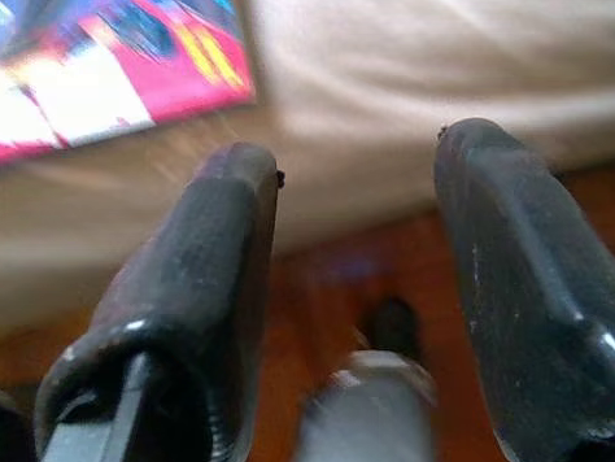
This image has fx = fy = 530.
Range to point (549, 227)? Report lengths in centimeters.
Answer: 6.0 centimeters.
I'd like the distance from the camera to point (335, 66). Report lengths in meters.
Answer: 0.245 meters.
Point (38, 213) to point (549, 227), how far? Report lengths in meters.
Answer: 0.285 meters.
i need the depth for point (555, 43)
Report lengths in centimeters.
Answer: 23.0 centimeters.
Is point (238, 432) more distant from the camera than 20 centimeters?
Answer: No.
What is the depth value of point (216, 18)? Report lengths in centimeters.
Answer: 24.9 centimeters.
